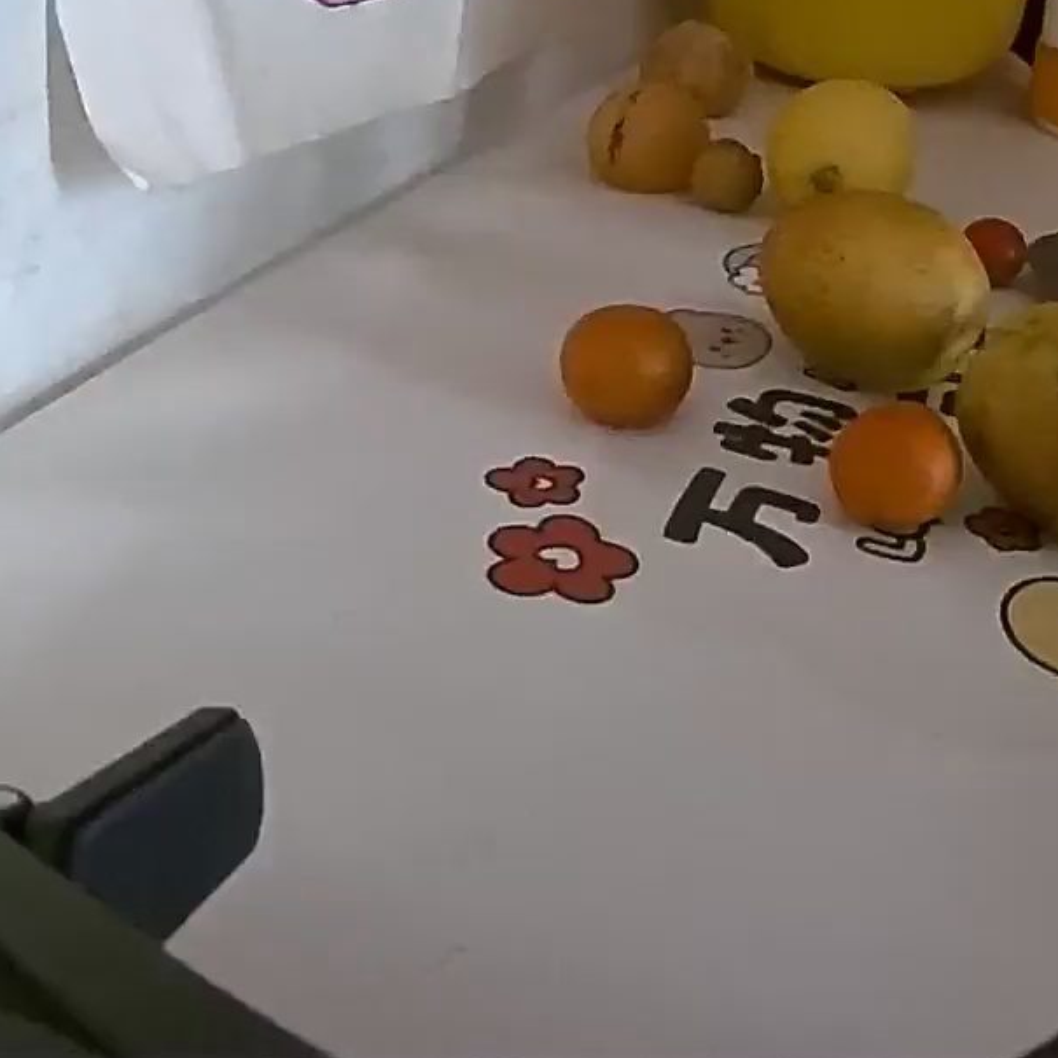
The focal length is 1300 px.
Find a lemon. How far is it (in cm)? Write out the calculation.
Location: (838, 140)
Endpoints: (766, 151), (913, 131)
Size in the image = √((913 - 766)² + (151 - 131)²) = 148 px
Actual size ≈ 5.4 cm
Depth = focal length × actual size / size in the image = 1300 × 5.4 / 148 = 47.4 cm
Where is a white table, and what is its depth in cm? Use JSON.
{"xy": [315, 682], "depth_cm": 21.8}
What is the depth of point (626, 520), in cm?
28.0
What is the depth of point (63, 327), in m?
0.29
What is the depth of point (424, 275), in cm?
38.7
